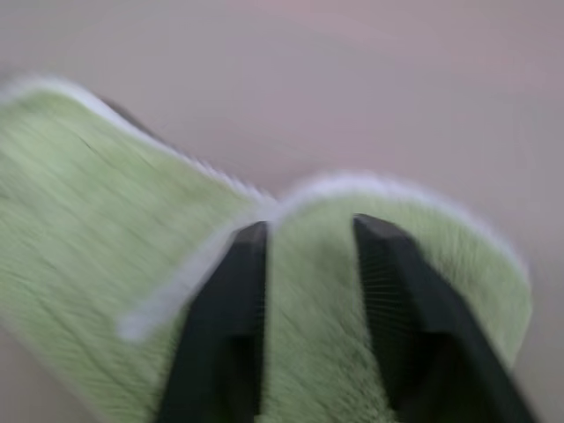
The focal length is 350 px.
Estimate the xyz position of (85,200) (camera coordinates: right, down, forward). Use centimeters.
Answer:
(-10.1, -0.5, 18.2)

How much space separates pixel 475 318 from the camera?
64 millimetres

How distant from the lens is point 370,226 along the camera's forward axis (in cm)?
8.7

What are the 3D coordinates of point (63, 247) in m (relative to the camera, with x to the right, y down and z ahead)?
(-0.104, 0.018, 0.167)

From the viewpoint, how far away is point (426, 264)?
0.071 metres

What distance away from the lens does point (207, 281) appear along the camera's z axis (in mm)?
71

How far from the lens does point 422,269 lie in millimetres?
70

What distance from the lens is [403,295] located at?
0.220ft

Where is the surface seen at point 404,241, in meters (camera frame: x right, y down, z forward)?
(0.028, 0.007, 0.077)

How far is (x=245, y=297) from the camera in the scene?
65mm

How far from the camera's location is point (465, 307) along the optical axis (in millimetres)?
65

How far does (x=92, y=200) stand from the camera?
0.597 ft
